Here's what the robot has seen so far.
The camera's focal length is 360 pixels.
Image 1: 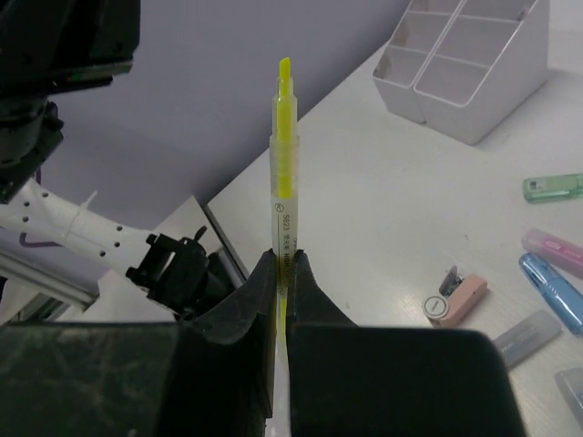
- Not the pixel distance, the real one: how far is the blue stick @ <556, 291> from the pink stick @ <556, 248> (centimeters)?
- 4.4 cm
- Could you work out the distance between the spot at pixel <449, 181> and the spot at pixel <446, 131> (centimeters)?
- 8.6 cm
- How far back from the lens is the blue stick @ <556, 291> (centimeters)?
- 32.3 cm
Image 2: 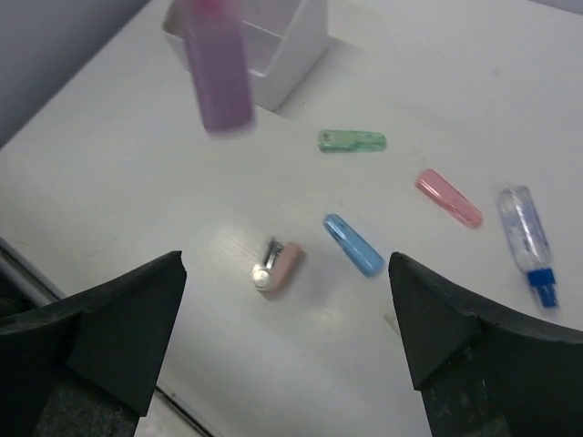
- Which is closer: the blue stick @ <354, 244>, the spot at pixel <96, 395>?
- the spot at pixel <96, 395>
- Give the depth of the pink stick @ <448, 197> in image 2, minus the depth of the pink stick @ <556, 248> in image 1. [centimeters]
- 6.5 cm
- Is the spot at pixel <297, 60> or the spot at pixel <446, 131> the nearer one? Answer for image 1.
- the spot at pixel <446, 131>
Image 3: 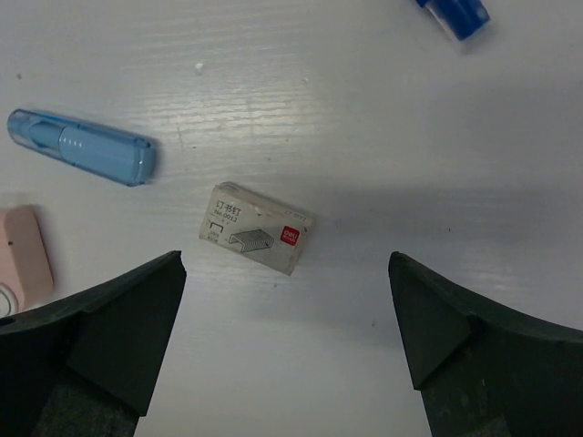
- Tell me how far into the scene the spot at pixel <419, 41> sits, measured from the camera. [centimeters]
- 16.5 cm
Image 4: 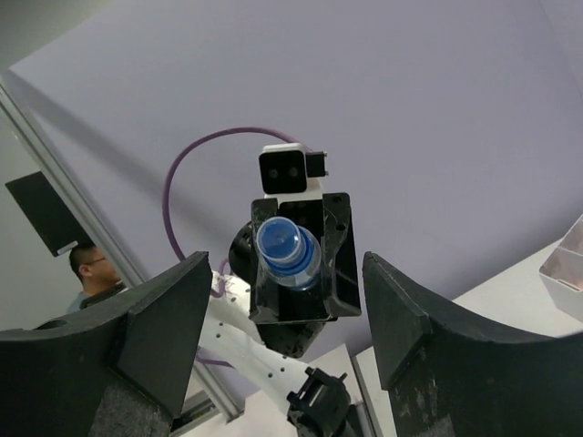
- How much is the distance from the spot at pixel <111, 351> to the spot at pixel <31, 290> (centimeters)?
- 231.1 cm
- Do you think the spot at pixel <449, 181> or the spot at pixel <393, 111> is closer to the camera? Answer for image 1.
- the spot at pixel <449, 181>
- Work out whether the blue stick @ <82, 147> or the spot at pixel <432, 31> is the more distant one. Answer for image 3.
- the blue stick @ <82, 147>
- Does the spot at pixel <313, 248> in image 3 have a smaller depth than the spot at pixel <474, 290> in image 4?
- yes
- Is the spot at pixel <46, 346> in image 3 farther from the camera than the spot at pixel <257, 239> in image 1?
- no
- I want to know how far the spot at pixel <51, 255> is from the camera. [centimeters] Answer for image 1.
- 67.3 cm
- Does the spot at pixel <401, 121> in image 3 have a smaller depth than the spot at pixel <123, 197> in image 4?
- yes
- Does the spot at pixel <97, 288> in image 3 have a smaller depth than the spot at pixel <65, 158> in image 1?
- yes
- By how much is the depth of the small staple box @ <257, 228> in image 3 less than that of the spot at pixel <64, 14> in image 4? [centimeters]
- 86.8 cm
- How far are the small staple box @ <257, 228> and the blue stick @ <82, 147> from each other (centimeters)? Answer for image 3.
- 10.4 cm
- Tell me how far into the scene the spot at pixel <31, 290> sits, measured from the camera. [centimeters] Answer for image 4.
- 188.1 cm
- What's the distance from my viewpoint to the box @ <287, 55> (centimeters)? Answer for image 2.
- 44.4 cm
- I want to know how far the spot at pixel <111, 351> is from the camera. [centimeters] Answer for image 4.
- 7.2 cm
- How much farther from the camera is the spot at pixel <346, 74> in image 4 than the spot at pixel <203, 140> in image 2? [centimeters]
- 21.2 cm
